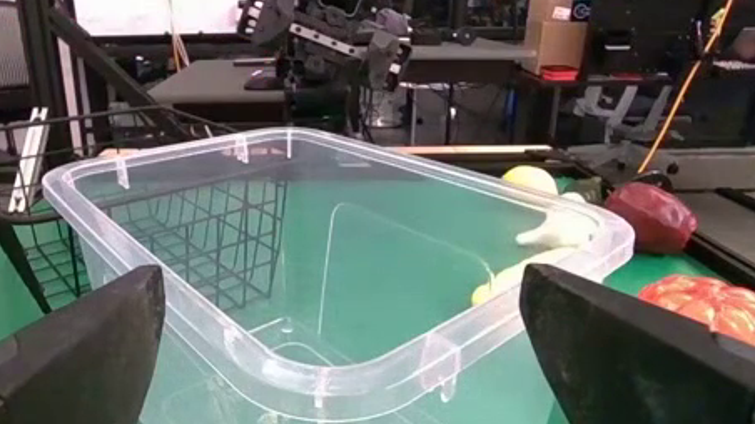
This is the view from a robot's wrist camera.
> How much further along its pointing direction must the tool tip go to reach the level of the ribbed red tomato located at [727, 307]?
19 centimetres.
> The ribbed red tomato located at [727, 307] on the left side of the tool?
No.
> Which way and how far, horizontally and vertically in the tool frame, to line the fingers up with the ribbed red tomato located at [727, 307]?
Right 25 centimetres / down 13 centimetres.
